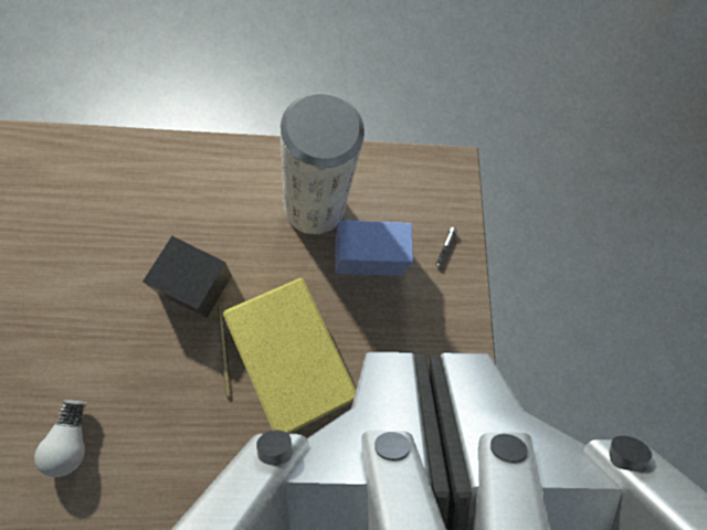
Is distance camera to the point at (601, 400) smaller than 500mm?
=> no
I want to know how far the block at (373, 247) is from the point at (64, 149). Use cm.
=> 28.0
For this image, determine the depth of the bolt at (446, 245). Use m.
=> 0.427
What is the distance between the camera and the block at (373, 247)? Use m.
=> 0.378
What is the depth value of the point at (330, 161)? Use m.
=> 0.296
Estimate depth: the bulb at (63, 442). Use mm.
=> 332
